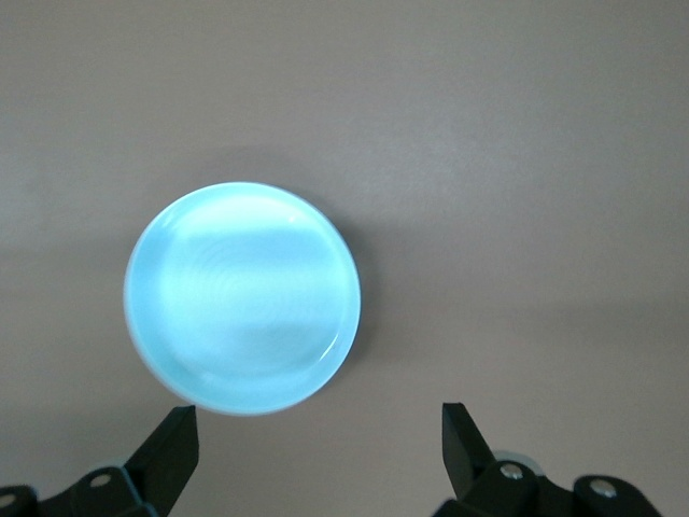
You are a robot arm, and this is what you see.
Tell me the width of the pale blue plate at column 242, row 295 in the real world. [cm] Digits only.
19.0
